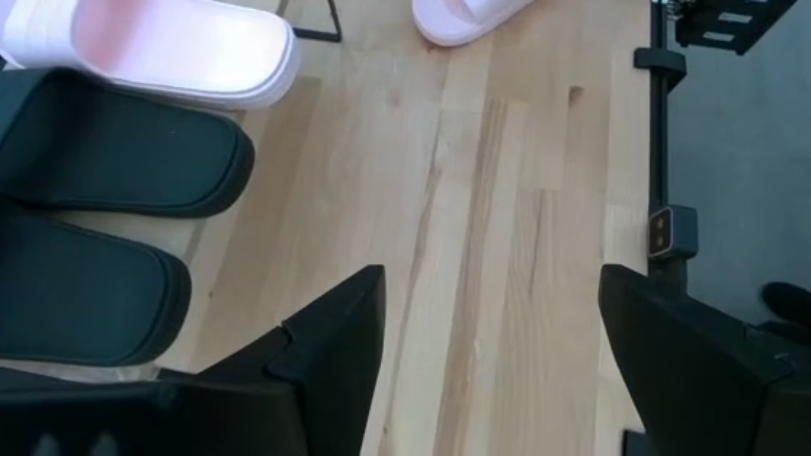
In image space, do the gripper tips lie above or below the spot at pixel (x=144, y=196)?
The gripper tips appear below the spot at pixel (x=144, y=196) in the frame.

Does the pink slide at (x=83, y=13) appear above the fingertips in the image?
Yes.

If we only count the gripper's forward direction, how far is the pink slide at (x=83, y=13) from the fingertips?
9.9 inches along the approach axis.

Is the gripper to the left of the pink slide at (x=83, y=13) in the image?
No.

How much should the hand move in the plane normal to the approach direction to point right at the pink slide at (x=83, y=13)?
It's 10.5 inches left and 2.6 inches up in the gripper's frame.

